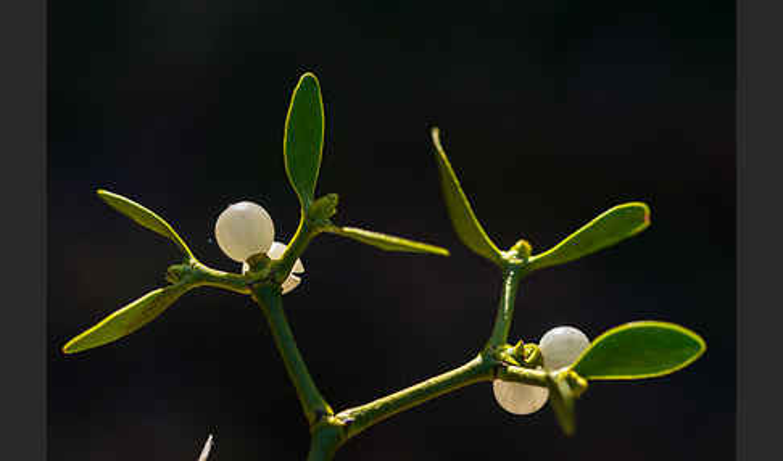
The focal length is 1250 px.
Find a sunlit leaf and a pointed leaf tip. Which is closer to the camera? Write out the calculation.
Sunlit leaf: at (463, 208), depth ≈ 18.3 cm
Pointed leaf tip: at (305, 137), depth ≈ 20.4 cm
Comparison: 18.3 < 20.4
Closer: sunlit leaf
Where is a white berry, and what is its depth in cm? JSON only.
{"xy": [292, 276], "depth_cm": 21.9}
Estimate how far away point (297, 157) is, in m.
0.205
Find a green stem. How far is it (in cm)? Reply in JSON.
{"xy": [416, 395], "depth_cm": 18.6}
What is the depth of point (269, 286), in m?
0.201
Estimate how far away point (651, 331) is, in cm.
17.4
